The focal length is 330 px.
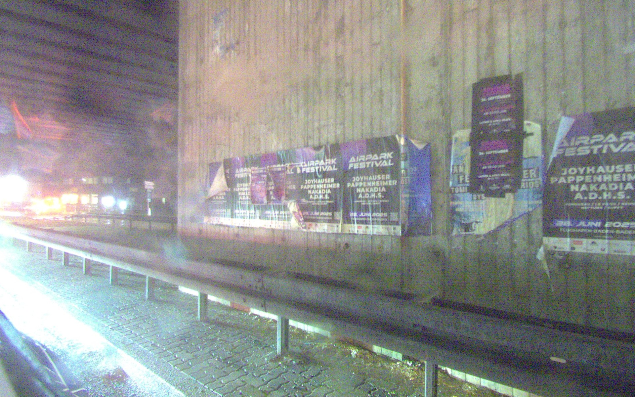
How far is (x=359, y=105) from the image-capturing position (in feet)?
10.0

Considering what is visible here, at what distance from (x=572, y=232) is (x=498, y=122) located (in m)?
0.83

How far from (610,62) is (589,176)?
2.16 feet

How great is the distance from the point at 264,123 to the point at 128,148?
20.7m

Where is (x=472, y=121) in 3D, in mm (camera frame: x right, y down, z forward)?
(1181, -543, 2431)

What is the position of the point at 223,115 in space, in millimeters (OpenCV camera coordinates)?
(-1171, -1037, 4327)

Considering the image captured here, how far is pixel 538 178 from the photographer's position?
2.16 meters

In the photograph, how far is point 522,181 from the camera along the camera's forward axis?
222 centimetres

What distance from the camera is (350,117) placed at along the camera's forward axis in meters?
3.10

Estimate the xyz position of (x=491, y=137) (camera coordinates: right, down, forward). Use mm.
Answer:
(1269, -416, 2341)

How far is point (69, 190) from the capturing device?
59.4 metres

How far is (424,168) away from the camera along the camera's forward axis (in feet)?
8.91

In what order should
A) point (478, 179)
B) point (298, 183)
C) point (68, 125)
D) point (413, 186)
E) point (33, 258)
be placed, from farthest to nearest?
point (68, 125)
point (33, 258)
point (298, 183)
point (413, 186)
point (478, 179)

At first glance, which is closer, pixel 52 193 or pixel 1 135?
pixel 1 135

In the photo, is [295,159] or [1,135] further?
[1,135]

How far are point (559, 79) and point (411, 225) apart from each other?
4.45 feet

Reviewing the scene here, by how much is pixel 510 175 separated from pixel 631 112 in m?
0.68

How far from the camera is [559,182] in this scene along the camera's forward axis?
2105 mm

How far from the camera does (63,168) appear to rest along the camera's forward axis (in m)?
59.3

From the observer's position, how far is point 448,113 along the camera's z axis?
8.53 ft

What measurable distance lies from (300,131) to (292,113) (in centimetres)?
23

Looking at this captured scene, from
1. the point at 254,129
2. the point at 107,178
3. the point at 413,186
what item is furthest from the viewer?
the point at 107,178

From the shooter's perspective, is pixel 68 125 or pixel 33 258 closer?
pixel 33 258
